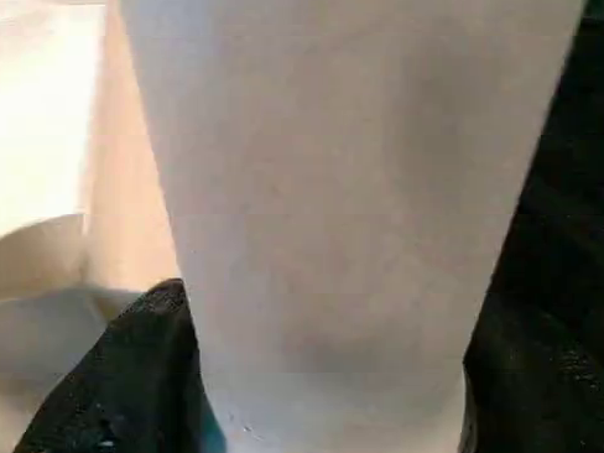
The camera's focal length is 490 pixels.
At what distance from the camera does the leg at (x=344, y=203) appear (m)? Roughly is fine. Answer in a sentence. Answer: Judging by eye, the leg at (x=344, y=203) is 0.05 m from the camera.
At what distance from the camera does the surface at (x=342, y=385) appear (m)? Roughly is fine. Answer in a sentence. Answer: Judging by eye, the surface at (x=342, y=385) is 0.06 m from the camera.
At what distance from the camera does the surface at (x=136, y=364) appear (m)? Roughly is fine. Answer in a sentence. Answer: Judging by eye, the surface at (x=136, y=364) is 0.07 m from the camera.
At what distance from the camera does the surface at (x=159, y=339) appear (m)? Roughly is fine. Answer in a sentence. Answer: Judging by eye, the surface at (x=159, y=339) is 0.08 m from the camera.
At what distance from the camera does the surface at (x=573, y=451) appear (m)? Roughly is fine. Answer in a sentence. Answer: Judging by eye, the surface at (x=573, y=451) is 0.06 m from the camera.
